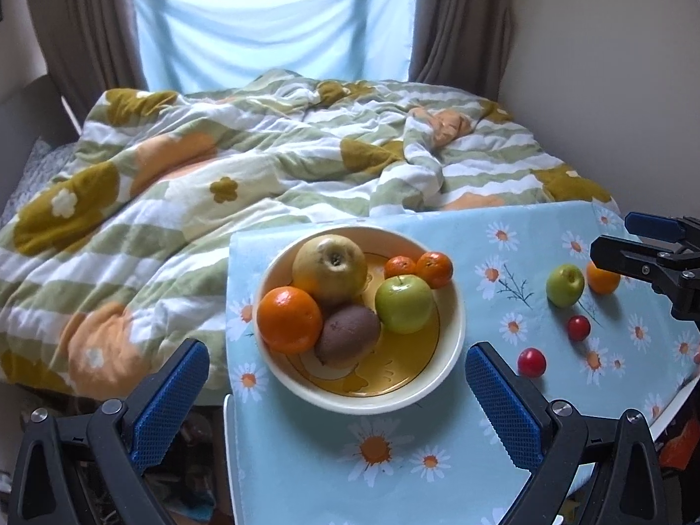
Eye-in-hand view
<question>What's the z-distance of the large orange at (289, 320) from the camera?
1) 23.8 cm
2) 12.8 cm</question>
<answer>1</answer>
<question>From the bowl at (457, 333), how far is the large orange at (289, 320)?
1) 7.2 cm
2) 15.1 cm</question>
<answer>2</answer>
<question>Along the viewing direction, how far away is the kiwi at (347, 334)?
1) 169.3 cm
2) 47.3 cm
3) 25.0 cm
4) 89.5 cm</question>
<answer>3</answer>
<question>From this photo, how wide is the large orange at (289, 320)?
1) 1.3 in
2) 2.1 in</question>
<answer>2</answer>
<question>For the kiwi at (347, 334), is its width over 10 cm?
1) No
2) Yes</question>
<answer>1</answer>
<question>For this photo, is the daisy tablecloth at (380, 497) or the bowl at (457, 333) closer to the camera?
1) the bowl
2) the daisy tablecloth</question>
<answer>2</answer>
